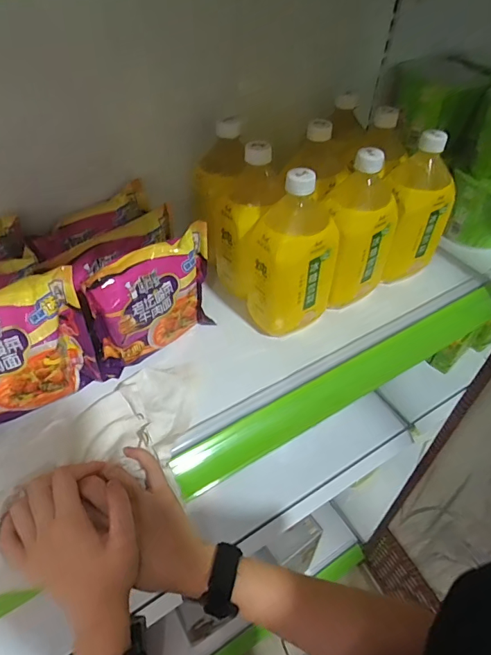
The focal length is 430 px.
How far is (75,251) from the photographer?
473mm

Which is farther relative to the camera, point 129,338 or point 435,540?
point 435,540

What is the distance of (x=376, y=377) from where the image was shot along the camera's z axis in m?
0.921

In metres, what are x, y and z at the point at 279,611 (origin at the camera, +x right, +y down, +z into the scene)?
(0.030, 0.250, 0.379)

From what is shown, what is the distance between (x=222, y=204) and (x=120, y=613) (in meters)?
0.419

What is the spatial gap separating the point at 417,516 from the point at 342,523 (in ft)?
1.270

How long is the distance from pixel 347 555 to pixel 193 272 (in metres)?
1.226

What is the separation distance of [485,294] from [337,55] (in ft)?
1.359

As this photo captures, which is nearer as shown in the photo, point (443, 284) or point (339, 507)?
point (443, 284)

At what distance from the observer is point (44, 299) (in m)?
0.434

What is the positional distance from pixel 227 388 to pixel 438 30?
625 millimetres

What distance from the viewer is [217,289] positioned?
2.004ft

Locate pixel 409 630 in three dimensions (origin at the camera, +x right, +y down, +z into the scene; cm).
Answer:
(13.6, 25.2, 35.8)

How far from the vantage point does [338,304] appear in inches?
22.60

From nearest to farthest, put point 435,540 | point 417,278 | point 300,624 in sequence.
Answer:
point 300,624
point 417,278
point 435,540

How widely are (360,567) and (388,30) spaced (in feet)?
4.701

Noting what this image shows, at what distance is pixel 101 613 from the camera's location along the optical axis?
1.092ft

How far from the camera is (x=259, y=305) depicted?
0.528m

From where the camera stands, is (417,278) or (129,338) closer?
(129,338)

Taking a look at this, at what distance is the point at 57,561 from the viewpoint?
13.67 inches

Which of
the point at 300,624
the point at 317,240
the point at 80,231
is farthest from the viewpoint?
the point at 80,231

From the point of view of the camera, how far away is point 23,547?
0.358m

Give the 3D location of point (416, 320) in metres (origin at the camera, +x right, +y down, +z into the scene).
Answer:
(0.238, -0.010, 0.600)
